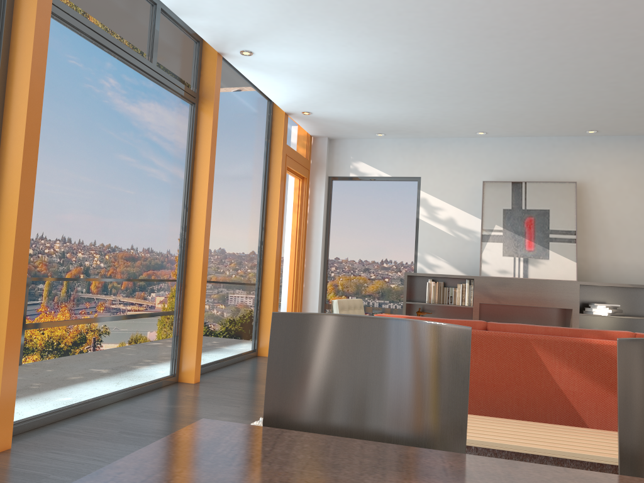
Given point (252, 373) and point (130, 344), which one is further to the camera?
point (252, 373)

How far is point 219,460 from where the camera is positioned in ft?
3.38

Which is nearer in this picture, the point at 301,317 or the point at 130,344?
the point at 301,317

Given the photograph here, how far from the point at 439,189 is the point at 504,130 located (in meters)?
1.19

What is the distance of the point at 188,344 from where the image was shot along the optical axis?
5.19 m

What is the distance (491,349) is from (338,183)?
223 inches

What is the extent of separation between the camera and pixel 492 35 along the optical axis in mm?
4679

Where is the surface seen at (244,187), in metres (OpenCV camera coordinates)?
(-0.91, -0.58, 6.56)

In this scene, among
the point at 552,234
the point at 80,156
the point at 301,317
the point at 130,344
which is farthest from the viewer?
the point at 552,234

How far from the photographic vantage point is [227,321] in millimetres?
6258

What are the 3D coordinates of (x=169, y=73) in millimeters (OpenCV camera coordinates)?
(-1345, -1435, 4918)

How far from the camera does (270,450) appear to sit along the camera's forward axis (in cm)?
111

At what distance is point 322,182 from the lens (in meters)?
8.40

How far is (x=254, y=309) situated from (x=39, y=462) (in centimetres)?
412

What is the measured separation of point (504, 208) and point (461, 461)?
6.91 meters

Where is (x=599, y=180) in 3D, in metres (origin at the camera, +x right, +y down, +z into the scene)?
(3.73, -0.75, 7.49)

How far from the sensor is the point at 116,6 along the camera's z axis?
4181mm

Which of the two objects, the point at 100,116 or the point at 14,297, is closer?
the point at 14,297

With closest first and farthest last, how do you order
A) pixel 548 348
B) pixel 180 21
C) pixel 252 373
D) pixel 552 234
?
pixel 548 348 < pixel 180 21 < pixel 252 373 < pixel 552 234

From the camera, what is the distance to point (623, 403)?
1145mm

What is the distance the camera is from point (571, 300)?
6.84 m

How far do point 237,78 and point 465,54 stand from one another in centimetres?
255

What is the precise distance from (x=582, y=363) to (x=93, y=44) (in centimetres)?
376
